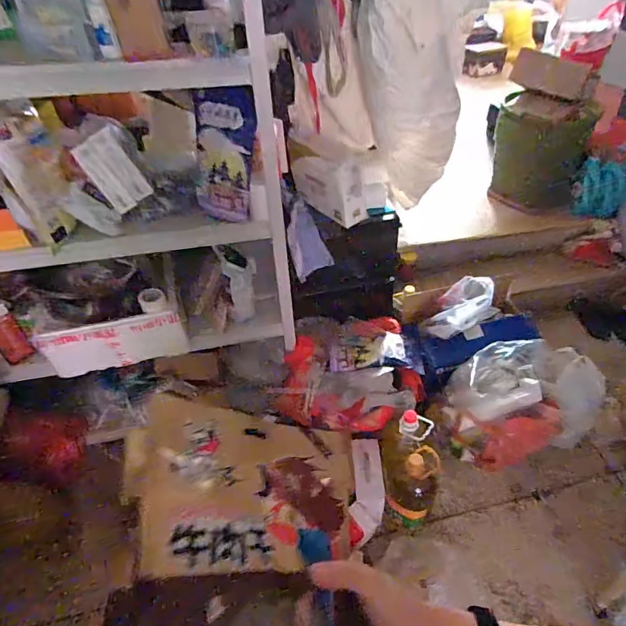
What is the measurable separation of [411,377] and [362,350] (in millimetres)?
210

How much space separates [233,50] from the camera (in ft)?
3.767

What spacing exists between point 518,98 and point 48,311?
246.5cm

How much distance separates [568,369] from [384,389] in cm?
70.6

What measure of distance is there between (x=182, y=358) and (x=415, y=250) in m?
1.185

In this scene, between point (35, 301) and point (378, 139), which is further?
point (378, 139)

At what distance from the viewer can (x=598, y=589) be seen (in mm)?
1234

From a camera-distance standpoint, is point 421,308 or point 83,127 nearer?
point 83,127

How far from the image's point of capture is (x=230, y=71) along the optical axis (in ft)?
3.845

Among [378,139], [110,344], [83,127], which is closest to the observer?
[83,127]

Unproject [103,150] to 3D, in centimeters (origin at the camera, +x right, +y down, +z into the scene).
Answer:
(-53.6, -40.4, 133.4)

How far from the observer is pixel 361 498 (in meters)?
1.375

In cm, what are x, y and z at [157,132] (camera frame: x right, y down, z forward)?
(-40.2, -46.0, 134.9)

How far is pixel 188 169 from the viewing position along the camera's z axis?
4.452ft

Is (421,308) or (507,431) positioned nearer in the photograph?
(507,431)

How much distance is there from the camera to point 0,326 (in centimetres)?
148.3

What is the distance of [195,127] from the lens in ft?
4.305

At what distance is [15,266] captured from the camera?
1.300m

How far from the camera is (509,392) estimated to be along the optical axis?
1649 millimetres

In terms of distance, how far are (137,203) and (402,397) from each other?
1009mm

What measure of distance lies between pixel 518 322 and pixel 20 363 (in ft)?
5.824

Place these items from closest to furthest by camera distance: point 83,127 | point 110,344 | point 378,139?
point 83,127 → point 110,344 → point 378,139

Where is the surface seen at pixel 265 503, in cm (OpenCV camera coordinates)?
(-3.6, 14.9, 33.4)
